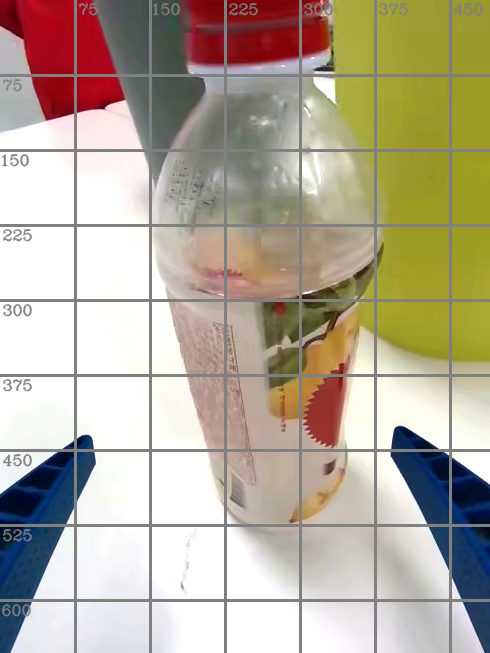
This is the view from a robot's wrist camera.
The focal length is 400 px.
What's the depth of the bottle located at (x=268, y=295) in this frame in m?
0.096 m.
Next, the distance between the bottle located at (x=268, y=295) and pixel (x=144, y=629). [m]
0.151 m.
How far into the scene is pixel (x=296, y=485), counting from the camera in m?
0.160 m.
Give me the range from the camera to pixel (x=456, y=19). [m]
0.152 m.
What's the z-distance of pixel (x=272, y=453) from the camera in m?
0.143 m.
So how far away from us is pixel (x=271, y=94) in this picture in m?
0.083 m.
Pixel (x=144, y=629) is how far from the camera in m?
0.160 m.
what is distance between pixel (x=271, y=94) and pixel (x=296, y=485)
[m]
0.136 m.
